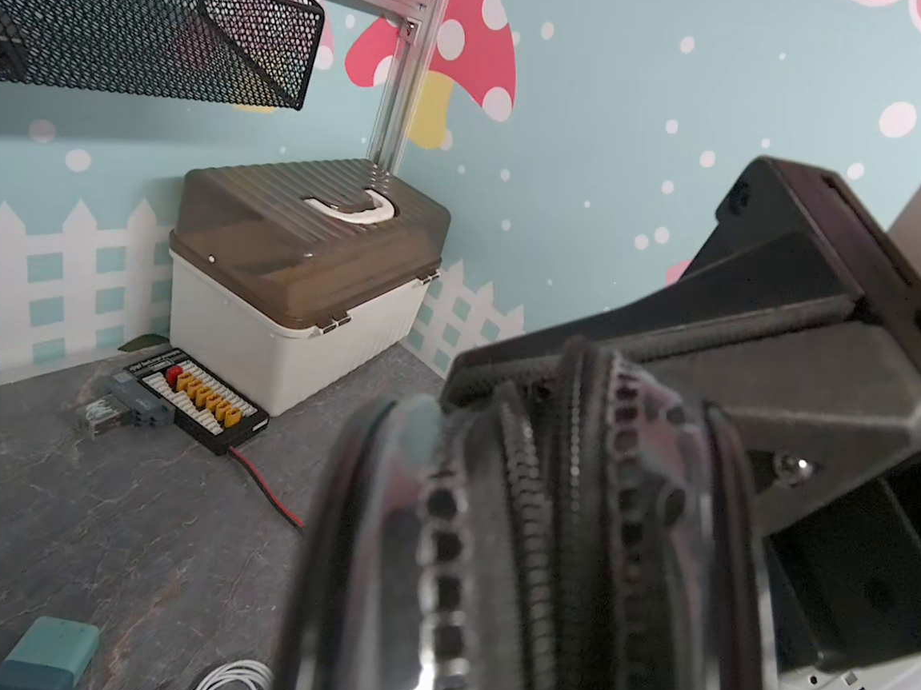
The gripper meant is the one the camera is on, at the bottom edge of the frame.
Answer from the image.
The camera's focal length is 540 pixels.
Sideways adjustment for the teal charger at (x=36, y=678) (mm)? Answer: Something like 318 mm to the left.
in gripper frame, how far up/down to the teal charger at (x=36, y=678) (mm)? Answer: Shift 242 mm down.
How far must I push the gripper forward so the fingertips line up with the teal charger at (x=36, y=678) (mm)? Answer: I'd say 165 mm.
